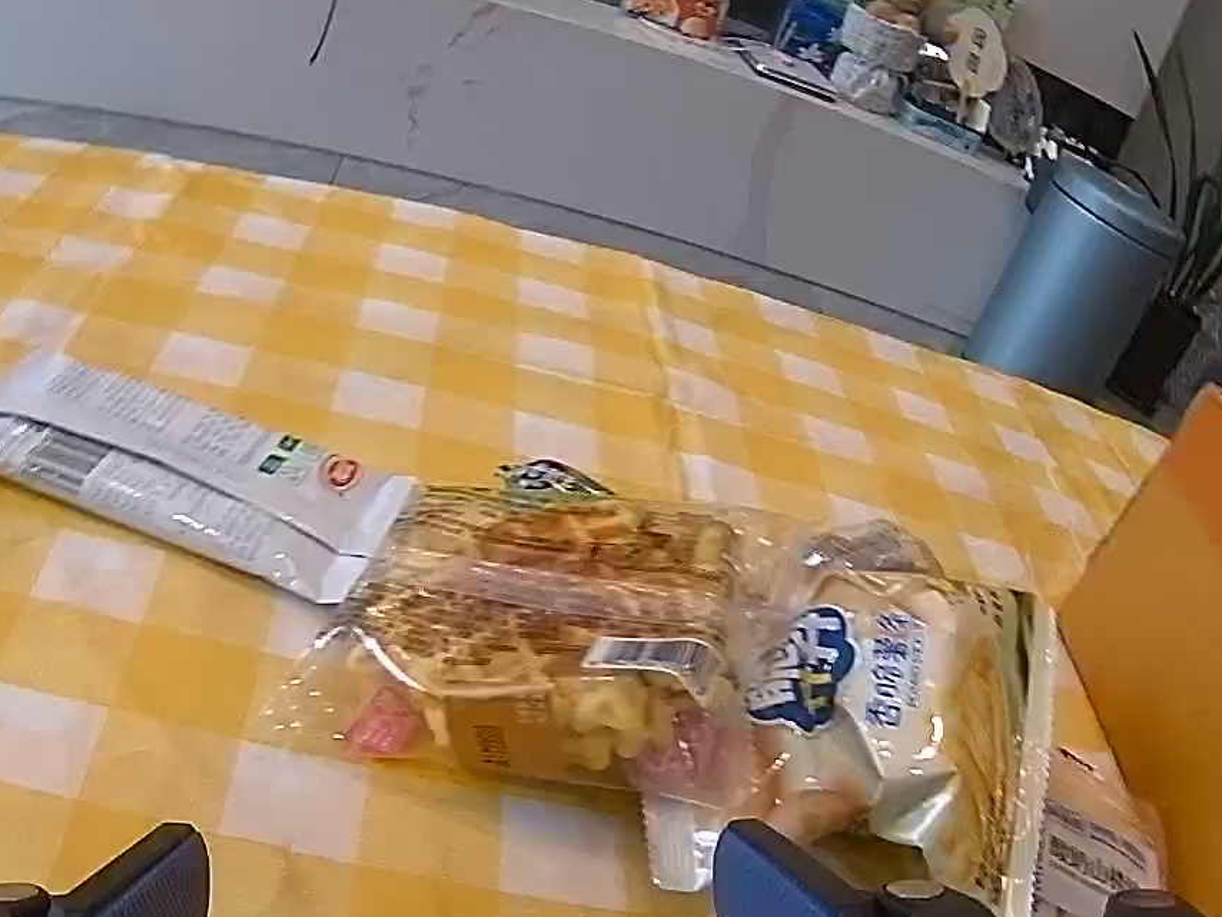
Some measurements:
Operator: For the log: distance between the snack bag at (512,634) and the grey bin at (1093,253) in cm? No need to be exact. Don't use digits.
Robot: one hundred fifty-five centimetres
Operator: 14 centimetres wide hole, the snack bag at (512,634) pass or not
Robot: yes
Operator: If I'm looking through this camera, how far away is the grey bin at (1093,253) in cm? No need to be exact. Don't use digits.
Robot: one hundred thirty-six centimetres
